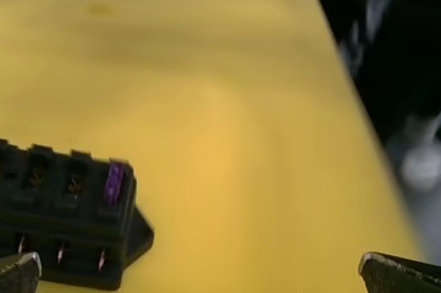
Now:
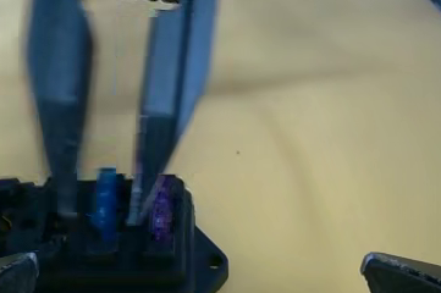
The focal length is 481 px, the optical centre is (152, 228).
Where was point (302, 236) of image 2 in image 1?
[216, 233]
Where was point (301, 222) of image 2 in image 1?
[218, 223]
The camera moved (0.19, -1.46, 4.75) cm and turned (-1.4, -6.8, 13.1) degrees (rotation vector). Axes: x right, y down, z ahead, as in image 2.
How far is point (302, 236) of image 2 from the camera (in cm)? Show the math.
Match in image 1: (216, 233)
Lens distortion: small
Corrected for the turn = (216, 233) rotated by (1.4, 6.8, -13.1) degrees = (273, 200)
Shift in y = 200 − 236 = -36 px
Pixels from centre = 200 − 228 = -28 px
Depth = (focal length × move down − pixels from centre × move ahead) / shift = (481 × (-1.46) − (-28) × 4.75) / (-36) = (-702.26 − (-133)) / (-36) = -569.26 / (-36) = 15.8 cm
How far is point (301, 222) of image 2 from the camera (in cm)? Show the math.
Match in image 1: (218, 223)
Lens distortion: small
Corrected for the turn = (218, 223) rotated by (1.4, 6.8, -13.1) degrees = (273, 189)
Shift in y = 189 − 222 = -33 px
Pixels from centre = 189 − 228 = -39 px
Depth = (focal length × move down − pixels from centre × move ahead) / shift = (481 × (-1.46) − (-39) × 4.75) / (-33) = (-702.26 − (-185.25)) / (-33) = -517.01 / (-33) = 15.7 cm
